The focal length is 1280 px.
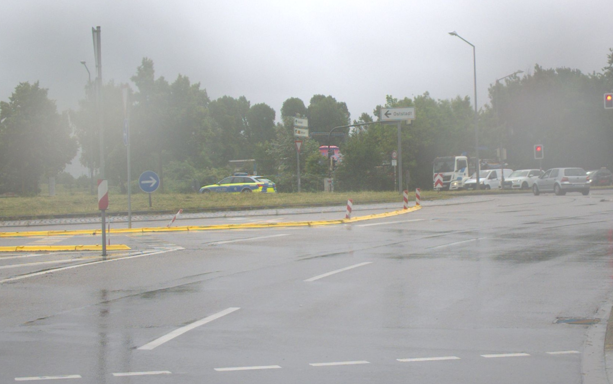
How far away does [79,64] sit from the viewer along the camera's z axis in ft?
68.1

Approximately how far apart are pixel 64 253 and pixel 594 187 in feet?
152

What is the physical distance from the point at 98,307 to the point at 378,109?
85.3ft

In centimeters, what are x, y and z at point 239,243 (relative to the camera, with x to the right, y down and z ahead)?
(-121, 93, 2321)

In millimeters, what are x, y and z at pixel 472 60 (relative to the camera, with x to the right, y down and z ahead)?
(5877, -4642, 45231)

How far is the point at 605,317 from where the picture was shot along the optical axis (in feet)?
42.1

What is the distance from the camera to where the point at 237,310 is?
517 inches

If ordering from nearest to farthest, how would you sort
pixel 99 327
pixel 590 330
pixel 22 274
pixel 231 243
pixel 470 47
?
pixel 590 330
pixel 22 274
pixel 99 327
pixel 231 243
pixel 470 47

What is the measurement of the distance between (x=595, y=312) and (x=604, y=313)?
125 millimetres

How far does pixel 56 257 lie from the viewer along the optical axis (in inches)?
816

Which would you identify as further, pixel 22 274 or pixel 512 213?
pixel 512 213

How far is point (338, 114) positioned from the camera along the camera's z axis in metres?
45.6

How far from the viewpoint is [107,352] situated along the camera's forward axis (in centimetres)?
2092

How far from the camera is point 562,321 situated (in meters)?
12.6

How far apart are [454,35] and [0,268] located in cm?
2888

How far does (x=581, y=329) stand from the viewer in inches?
475

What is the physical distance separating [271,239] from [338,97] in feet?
70.9

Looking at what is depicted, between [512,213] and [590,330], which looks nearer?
[590,330]

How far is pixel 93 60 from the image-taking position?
2079cm

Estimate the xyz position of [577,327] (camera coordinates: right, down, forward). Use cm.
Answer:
(262, 129, 1227)

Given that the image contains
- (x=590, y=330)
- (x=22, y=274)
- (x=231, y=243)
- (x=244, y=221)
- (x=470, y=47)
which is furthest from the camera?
(x=470, y=47)

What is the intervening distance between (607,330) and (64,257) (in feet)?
36.2
